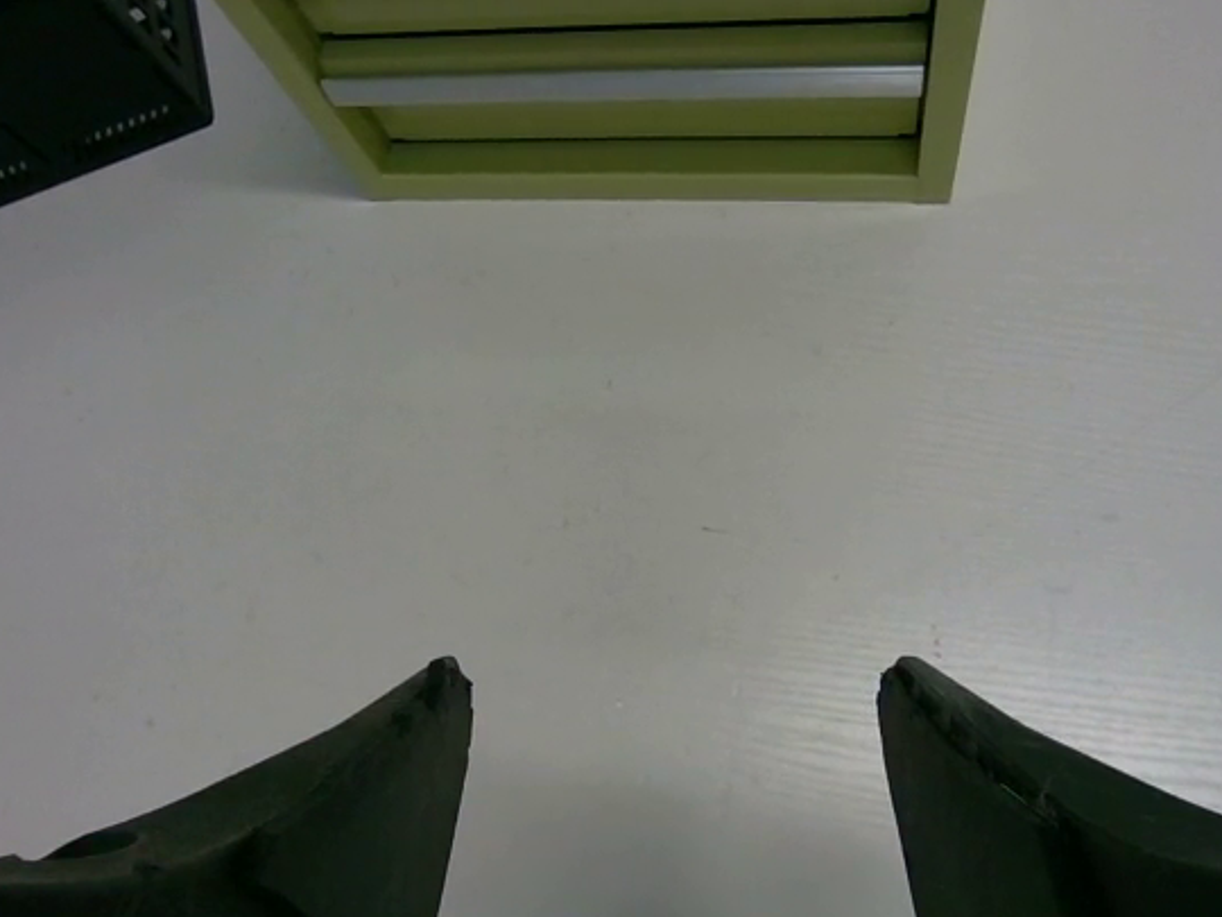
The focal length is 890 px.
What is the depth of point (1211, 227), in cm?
35.5
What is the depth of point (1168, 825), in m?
0.077
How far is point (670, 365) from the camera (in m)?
0.378
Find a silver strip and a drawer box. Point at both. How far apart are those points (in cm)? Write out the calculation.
Silver strip: pixel (861, 80), depth ≈ 31.6 cm
Drawer box: pixel (449, 91), depth ≈ 35.0 cm
Offset across the image ≈ 15.7 cm
Depth offset = 35.0 - 31.6 = 3.4 cm
Distance = sqrt(offset across the image^2 + depth offset^2) = sqrt(15.7^2 + 3.4^2) = 16.1 cm
